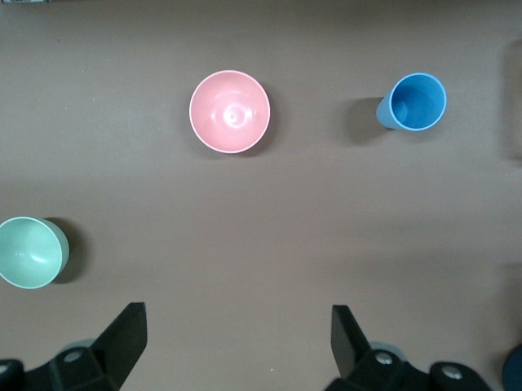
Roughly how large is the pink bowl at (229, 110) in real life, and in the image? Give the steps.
Actual size ~ 13.7 cm
Edges: (229, 70), (229, 152)
Size in pixels = 152 - 70 = 82 px
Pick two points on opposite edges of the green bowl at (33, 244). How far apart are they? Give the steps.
Actual size ~ 13.1 cm
Edges: (34, 218), (34, 287)
Size in pixels = 287 - 218 = 69 px
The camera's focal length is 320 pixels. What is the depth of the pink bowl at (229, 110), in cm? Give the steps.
Distance from the camera = focal length * actual size / size in pixels = 320 * 13.7 / 82 = 53.5 cm
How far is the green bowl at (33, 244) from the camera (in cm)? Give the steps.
Distance from the camera = focal length * actual size / size in pixels = 320 * 13.1 / 69 = 60.8 cm
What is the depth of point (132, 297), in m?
0.630
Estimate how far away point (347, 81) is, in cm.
56.4
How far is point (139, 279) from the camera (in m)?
0.625
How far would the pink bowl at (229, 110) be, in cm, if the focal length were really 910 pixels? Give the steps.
Distance from the camera = focal length * actual size / size in pixels = 910 * 13.7 / 82 = 152.0 cm
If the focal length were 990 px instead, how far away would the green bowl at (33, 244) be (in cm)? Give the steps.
Distance from the camera = focal length * actual size / size in pixels = 990 * 13.1 / 69 = 188.0 cm
